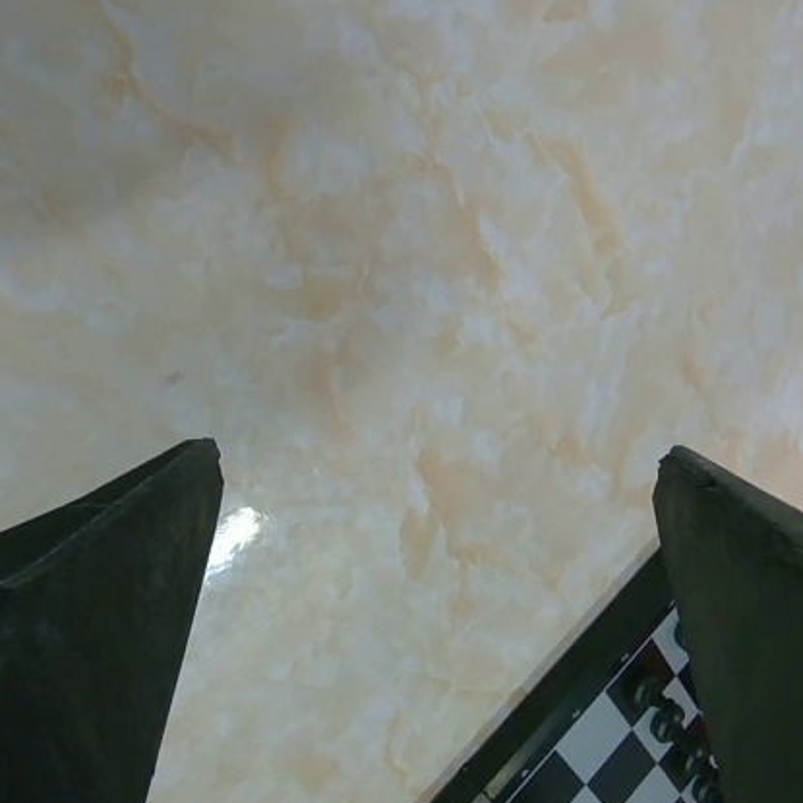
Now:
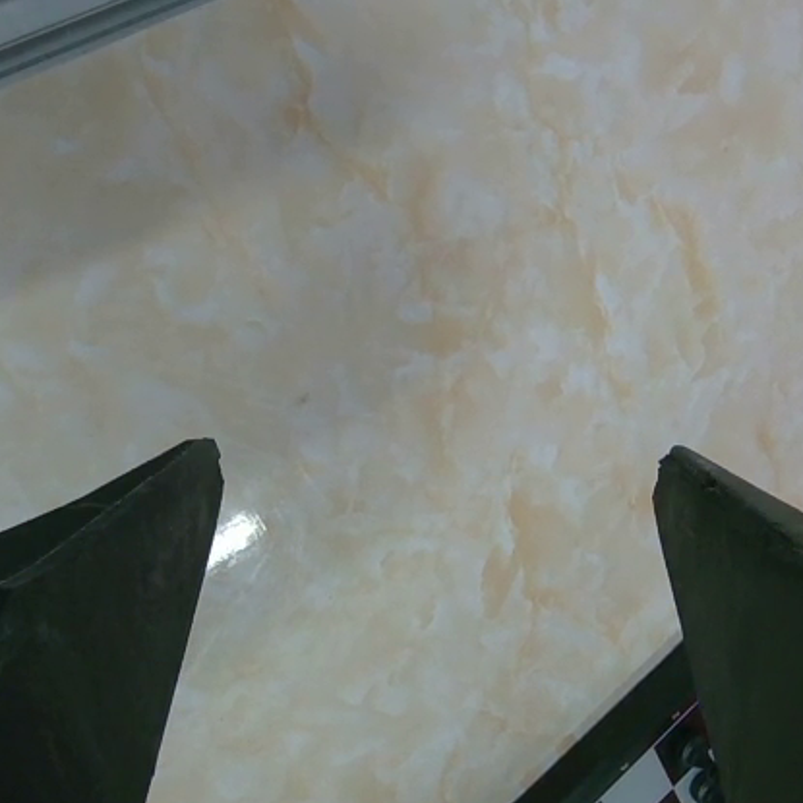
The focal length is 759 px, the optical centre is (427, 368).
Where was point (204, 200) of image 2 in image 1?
[31, 182]
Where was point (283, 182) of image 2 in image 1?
[116, 156]
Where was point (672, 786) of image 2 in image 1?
[631, 728]
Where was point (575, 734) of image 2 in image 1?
[525, 686]
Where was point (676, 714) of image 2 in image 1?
[625, 656]
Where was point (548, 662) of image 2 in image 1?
[485, 618]
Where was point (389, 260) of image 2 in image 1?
[247, 225]
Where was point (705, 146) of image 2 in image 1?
[582, 74]
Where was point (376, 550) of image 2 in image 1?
[279, 523]
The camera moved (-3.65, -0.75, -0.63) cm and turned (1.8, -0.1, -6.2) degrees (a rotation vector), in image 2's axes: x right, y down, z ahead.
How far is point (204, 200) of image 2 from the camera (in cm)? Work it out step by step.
Match in image 1: (31, 182)
Lens distortion: small
Without the rotation = (31, 182) rotated by (-1.8, 0.1, 6.2) degrees = (57, 166)
Parallax in x = 57 - 204 = -147 px
Pixels from centre = 57 - 427 = -370 px
Depth = (focal length * move right - pixels from centre * move ahead) / parallax = (759 * (-3.65) - (-370) * (-0.63)) / (-147) = (-2770.35 - 233.1) / (-147) = -3003.45 / (-147) = 20.4 cm
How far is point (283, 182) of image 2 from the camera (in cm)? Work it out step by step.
Match in image 1: (116, 156)
Lens distortion: small
Without the rotation = (116, 156) rotated by (-1.8, 0.1, 6.2) degrees = (143, 150)
Parallax in x = 143 - 283 = -140 px
Pixels from centre = 143 - 427 = -284 px
Depth = (focal length * move right - pixels from centre * move ahead) / parallax = (759 * (-3.65) - (-284) * (-0.63)) / (-140) = (-2770.35 - 178.92) / (-140) = -2949.27 / (-140) = 21.1 cm
